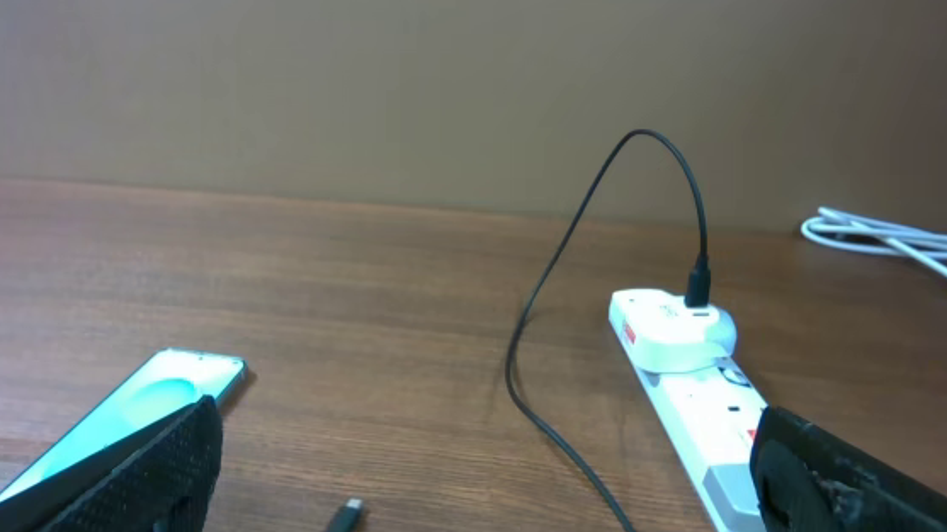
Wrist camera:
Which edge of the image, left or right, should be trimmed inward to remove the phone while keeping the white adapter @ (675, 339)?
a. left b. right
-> a. left
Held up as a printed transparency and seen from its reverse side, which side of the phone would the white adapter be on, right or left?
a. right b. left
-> b. left
